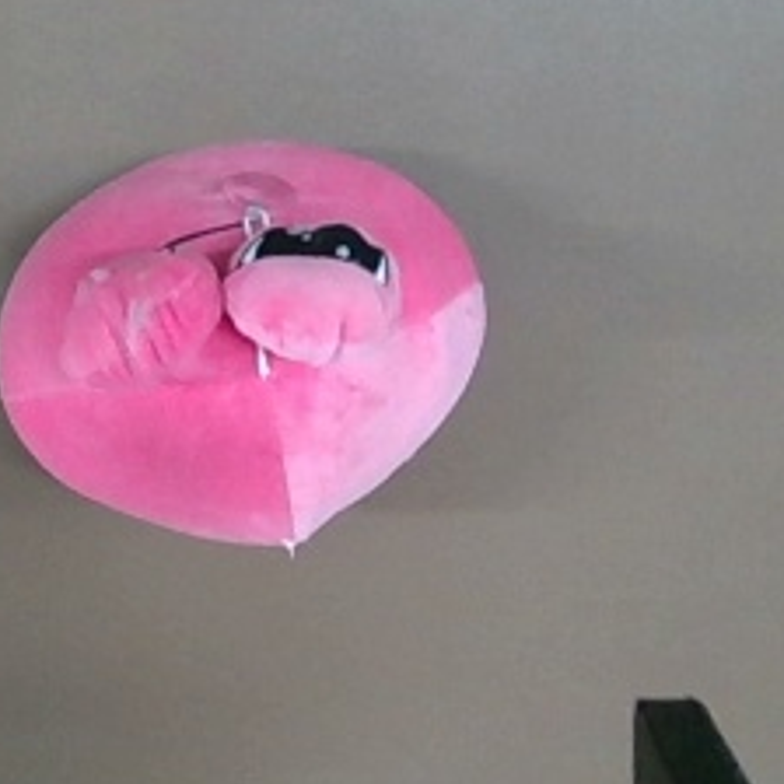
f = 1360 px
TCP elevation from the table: 17 inches
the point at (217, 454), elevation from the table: 5 inches
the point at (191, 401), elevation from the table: 6 inches
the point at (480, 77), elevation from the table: 0 inches
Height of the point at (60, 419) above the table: 5 inches
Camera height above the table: 23 inches
